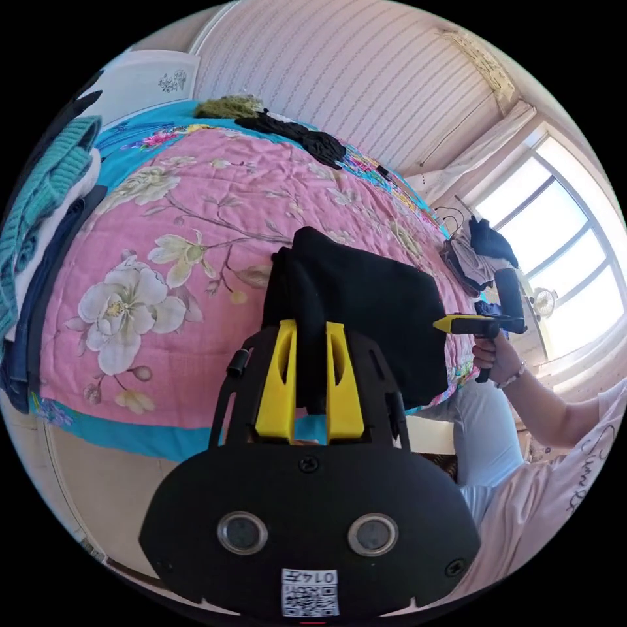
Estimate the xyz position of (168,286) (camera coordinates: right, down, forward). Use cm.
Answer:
(-16.9, -3.9, 16.7)

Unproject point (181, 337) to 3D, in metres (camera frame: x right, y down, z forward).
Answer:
(-0.140, 0.017, 0.160)

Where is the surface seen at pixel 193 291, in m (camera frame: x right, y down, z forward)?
(-0.141, -0.033, 0.182)

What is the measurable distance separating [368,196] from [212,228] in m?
0.616

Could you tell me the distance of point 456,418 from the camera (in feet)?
1.579

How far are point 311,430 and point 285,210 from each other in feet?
1.209

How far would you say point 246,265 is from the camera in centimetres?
22.9

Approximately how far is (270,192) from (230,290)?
0.843 feet

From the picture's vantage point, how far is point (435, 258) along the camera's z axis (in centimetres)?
67.6

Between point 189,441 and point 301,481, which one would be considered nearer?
point 301,481

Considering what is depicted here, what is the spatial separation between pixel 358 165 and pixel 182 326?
4.224 ft

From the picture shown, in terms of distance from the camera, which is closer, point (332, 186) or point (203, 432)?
point (203, 432)

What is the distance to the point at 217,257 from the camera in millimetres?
211

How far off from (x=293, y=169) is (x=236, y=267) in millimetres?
433

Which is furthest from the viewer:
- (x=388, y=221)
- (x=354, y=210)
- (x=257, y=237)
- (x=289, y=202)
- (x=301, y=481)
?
(x=388, y=221)

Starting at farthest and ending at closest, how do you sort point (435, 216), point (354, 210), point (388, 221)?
1. point (435, 216)
2. point (388, 221)
3. point (354, 210)

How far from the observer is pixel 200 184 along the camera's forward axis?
25.6 centimetres

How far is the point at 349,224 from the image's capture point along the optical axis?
1.382 ft

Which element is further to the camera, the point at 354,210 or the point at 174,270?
the point at 354,210

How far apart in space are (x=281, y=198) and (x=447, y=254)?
836 millimetres

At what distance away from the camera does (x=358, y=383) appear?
0.079 m

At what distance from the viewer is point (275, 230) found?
10.87 inches

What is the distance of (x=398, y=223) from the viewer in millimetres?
623
